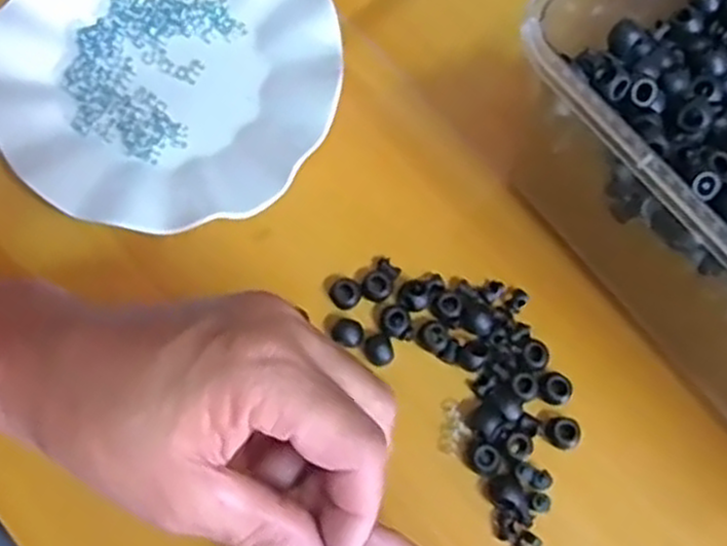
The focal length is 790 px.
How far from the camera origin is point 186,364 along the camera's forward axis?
24.3cm

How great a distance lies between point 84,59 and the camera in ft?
1.38

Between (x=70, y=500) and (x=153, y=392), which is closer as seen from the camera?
(x=153, y=392)

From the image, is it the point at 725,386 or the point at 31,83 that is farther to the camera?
the point at 31,83

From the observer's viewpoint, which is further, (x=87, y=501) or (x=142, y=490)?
(x=87, y=501)

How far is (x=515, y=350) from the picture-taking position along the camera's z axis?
1.283 ft

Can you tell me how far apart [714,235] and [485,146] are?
7.15 inches

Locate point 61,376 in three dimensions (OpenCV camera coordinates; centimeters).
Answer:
(-9.6, 3.3, 24.7)

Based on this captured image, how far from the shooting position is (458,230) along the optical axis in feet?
1.38

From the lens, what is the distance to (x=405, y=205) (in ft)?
1.38

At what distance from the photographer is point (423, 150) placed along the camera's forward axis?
0.43 m

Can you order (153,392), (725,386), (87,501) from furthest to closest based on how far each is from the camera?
(87,501), (725,386), (153,392)

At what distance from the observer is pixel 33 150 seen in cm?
39.4

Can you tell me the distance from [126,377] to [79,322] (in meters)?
0.03

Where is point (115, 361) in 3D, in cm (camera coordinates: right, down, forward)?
(-7.9, 2.8, 24.8)

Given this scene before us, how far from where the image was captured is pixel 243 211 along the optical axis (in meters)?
0.39

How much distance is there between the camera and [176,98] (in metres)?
0.42

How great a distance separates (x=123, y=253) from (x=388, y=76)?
6.88 inches

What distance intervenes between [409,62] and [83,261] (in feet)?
0.68

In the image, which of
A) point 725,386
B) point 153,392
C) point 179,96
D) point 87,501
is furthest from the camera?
point 179,96

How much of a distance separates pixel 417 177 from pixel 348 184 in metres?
0.04

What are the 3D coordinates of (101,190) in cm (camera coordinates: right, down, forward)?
(-13.3, -4.2, 39.2)

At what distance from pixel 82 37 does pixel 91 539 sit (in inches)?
10.27
